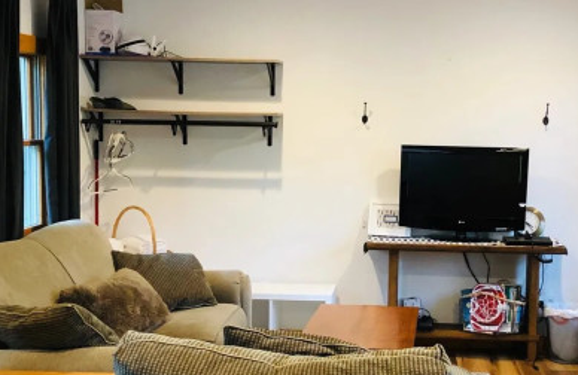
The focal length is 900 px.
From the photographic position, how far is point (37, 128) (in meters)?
5.21

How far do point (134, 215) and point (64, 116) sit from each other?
1238 mm

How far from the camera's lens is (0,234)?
4389 mm

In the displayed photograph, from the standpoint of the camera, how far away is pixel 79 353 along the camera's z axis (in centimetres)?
333

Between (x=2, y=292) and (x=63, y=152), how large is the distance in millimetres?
1609

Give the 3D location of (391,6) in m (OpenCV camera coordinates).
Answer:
(0.67, -1.18, 5.90)

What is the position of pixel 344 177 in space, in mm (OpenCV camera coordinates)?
(376, -64, 6006)

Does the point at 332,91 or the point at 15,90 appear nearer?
the point at 15,90

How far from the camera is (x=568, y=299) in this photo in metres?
5.85

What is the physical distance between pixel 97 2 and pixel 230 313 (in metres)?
2.48

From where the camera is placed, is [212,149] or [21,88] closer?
[21,88]

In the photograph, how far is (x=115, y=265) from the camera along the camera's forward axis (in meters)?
4.92

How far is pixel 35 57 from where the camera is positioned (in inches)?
204

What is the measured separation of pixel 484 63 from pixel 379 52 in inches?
27.4

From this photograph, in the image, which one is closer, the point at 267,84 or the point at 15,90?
the point at 15,90

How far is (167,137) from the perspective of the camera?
6.15 metres

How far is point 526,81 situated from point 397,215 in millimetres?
1220

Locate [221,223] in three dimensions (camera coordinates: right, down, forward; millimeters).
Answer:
(-455, 251, 6150)

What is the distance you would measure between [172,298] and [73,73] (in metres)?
1.46

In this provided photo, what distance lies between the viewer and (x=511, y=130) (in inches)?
230

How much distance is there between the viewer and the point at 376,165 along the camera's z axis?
598cm
